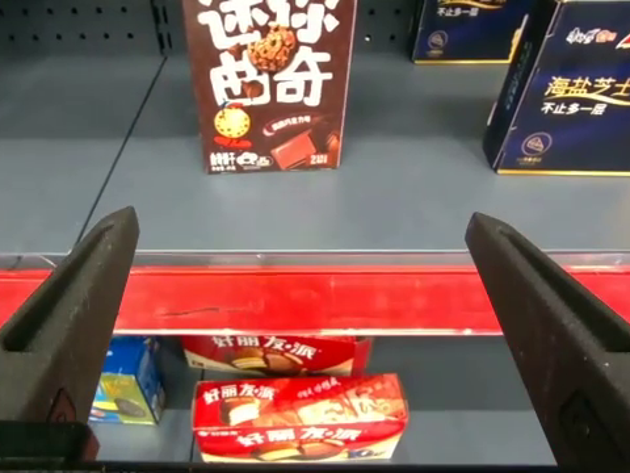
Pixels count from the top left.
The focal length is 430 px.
Q1. So how far away from us is point column 423, row 238 in this picture?
A1. around 25.0 cm

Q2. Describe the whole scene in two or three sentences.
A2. An open gripper with two dark fingers faces a set of grey store shelves with a red strip along the front edge. The upper shelf has a brown box and dark blue boxes with Chinese writing on them. On the lower shelf there are red snack boxes and a blue box.

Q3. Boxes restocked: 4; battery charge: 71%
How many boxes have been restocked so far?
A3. 4 boxes

Q4. Please determine how far apart point column 499, row 406 and point column 168, row 414 are.
A4. around 45.4 cm

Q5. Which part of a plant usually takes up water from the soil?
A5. The roots

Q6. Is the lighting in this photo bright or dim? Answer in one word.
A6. Bright

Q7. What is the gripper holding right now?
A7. Nothing, it's empty

Q8. Distance from point column 423, row 238 to the brown cookie box at column 271, row 80?
A8. around 12.6 cm

